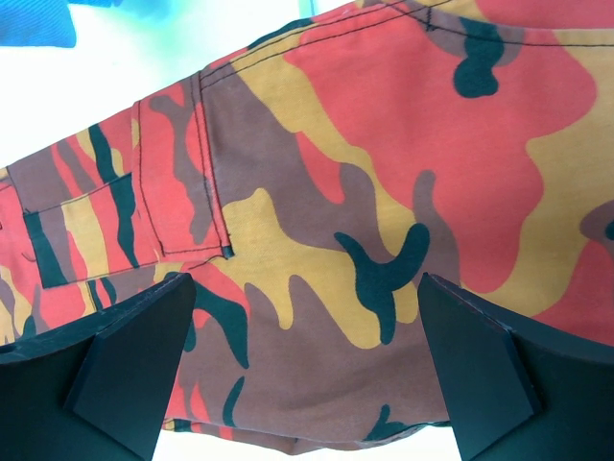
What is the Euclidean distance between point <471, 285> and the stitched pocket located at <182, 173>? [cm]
18.3 centimetres
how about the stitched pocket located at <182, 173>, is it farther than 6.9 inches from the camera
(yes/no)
yes
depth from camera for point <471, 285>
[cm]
19.7 centimetres
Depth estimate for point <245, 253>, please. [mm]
236 millimetres
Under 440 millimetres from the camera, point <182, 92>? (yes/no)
yes
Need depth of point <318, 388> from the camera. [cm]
22.3 centimetres
